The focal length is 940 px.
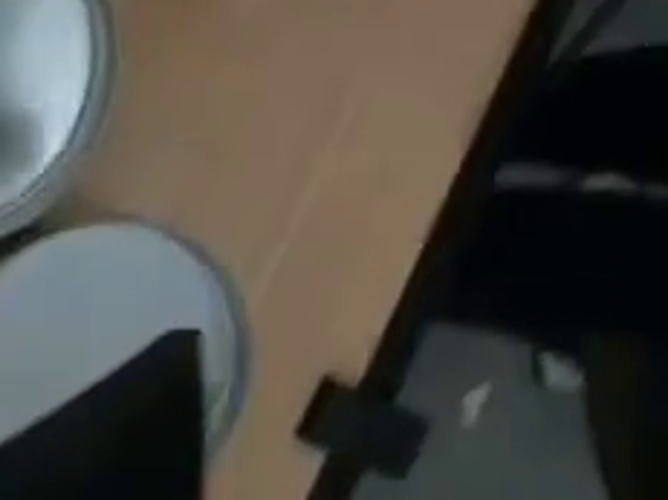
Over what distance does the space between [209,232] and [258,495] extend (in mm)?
106

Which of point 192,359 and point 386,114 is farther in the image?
point 386,114

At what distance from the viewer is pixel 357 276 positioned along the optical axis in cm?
35.2

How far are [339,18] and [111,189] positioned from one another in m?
0.098

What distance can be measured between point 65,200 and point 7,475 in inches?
8.52

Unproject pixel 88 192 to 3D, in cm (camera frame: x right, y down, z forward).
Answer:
(-7.4, -1.7, 27.9)

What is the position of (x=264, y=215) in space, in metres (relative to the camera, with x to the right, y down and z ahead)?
(-0.024, -0.012, 0.320)

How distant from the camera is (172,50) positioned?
283mm

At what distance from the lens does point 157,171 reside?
29.1 centimetres

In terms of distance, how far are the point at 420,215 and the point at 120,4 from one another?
14.6cm

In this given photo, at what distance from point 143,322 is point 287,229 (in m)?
0.075

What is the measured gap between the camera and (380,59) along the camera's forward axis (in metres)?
0.332

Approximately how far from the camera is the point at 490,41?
362 millimetres

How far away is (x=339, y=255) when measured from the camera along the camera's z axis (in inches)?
13.55

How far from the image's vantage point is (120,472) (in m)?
0.073

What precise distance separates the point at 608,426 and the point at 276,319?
0.787 feet

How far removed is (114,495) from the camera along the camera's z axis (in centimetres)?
7.2

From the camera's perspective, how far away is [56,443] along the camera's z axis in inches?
2.94

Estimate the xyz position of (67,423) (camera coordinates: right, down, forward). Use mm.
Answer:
(-22, 15, 79)
